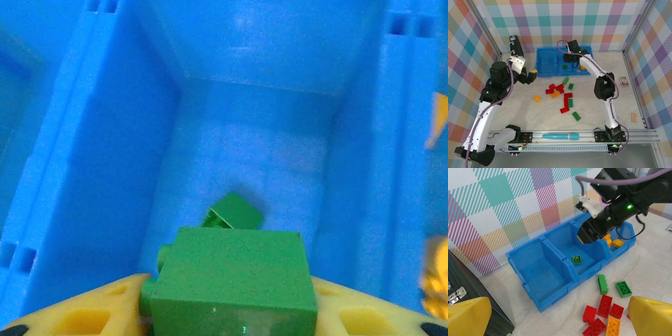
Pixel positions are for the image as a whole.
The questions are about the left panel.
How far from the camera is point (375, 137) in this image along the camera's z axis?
0.125m

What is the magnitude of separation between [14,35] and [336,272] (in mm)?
304

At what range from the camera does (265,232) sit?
9.1cm

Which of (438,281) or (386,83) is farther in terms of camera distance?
(438,281)

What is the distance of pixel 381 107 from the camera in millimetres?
128

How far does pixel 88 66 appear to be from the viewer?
156mm

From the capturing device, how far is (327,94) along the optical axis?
0.235m

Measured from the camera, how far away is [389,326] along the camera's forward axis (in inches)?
2.60

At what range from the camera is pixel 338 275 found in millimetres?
136

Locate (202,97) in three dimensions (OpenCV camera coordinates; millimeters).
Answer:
(-18, -58, 260)

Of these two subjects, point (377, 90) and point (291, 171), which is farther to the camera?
point (291, 171)

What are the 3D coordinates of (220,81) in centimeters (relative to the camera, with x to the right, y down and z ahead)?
(-0.3, -7.2, 26.0)

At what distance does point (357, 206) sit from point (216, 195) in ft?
0.419

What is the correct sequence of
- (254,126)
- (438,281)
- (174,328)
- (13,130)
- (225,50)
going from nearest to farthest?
1. (174,328)
2. (438,281)
3. (225,50)
4. (254,126)
5. (13,130)

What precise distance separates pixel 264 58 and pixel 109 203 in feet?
0.459

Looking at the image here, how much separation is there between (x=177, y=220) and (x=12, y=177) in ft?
0.527

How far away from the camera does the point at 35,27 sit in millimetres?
241
